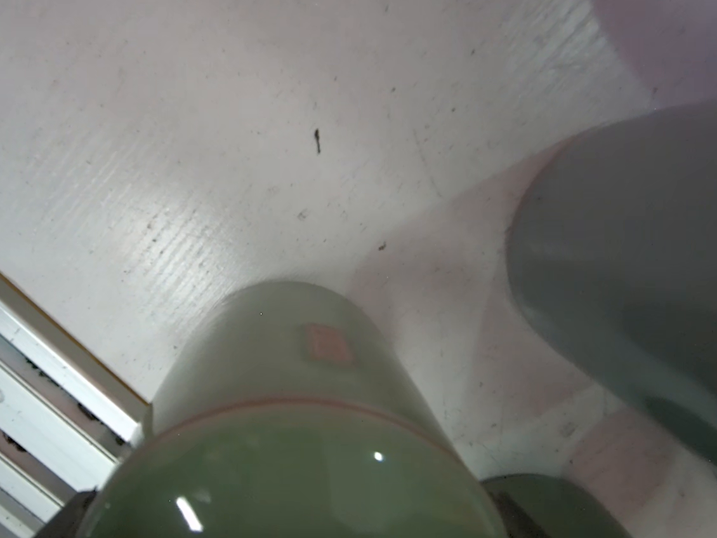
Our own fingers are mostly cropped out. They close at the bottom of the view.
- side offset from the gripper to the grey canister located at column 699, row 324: 0.06 m to the right
